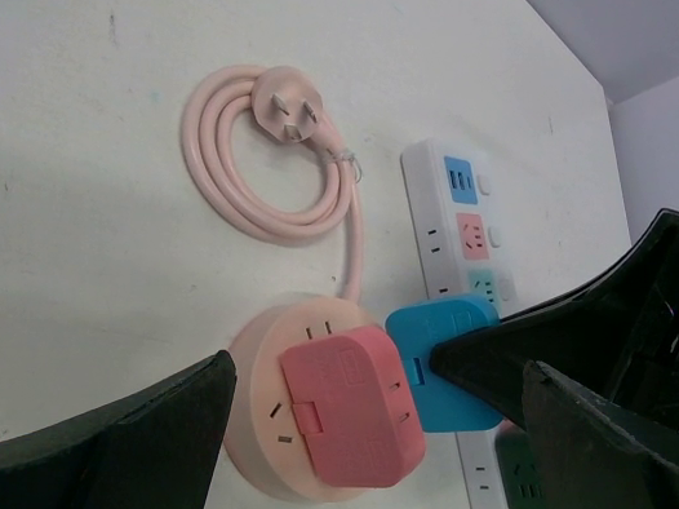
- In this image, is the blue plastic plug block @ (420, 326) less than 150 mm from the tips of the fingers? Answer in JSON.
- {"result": true}
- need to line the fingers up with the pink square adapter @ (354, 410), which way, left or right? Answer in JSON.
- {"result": "left"}
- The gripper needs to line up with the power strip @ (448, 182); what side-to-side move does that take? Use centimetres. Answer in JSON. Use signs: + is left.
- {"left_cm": -3.9}
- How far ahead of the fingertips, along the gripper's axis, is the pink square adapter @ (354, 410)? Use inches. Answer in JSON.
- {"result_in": 0.6}
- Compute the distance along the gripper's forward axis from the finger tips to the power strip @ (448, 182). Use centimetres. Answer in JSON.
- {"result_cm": 21.6}
